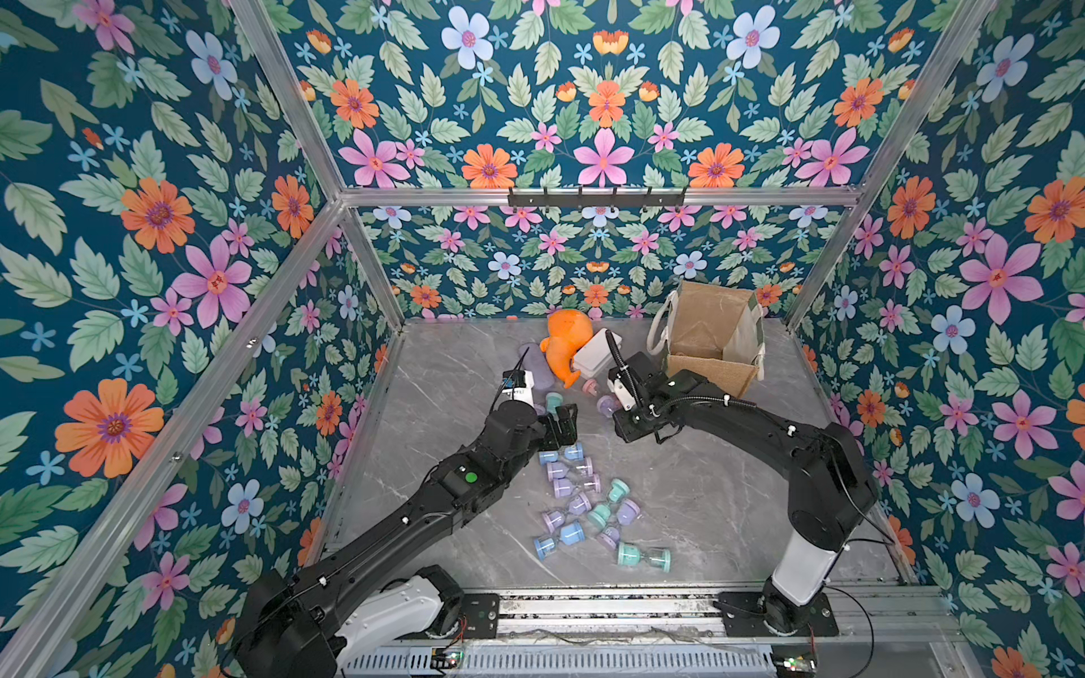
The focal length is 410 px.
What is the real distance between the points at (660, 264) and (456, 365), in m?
0.621
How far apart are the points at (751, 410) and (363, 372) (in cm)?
96.2
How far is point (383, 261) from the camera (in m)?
1.106
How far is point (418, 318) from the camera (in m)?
1.273
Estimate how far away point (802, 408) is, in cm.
105.1
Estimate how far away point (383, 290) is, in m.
1.148
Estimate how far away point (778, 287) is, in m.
1.176
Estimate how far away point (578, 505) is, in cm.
85.1
